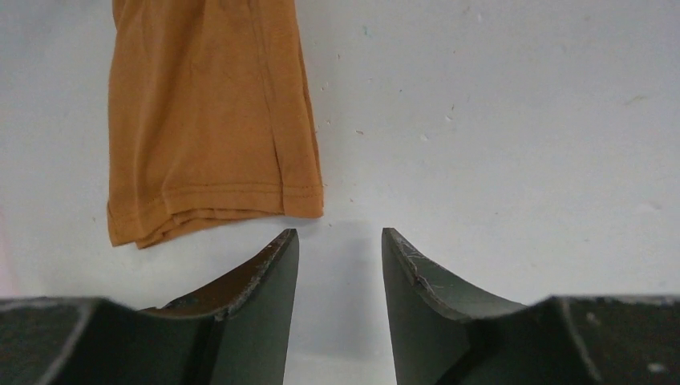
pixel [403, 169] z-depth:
16.5 centimetres
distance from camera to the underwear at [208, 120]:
21.3 centimetres
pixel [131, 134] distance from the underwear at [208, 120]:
7.5 centimetres
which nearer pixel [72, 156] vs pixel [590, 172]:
pixel [590, 172]
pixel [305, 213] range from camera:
18.9 centimetres
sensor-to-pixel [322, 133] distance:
18.5 centimetres
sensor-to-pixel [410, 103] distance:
15.9 centimetres
